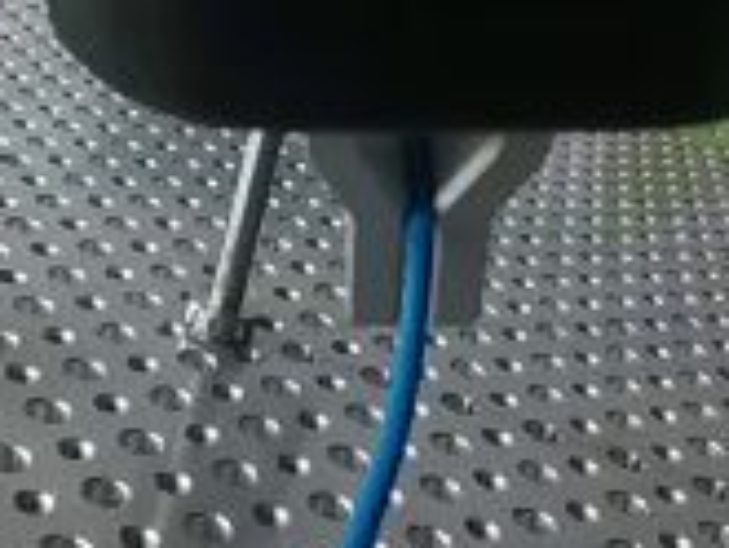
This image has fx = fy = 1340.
### Check whether the point at (209,536) lies at a greater depth than the thin post at (240,227). (yes/no)
no

### The point at (625,245) or the point at (351,430): which one is nearer the camera?
the point at (351,430)

### From this vantage point, how far off is the point at (607,267)?
~43.7 centimeters

### What is the direct line distance between the point at (550,262) and the thin post at (240,227)?
~14.7 centimeters

### Looking at this photo, is the point at (501,249) farther from the camera than the point at (430,519)? (yes/no)
yes

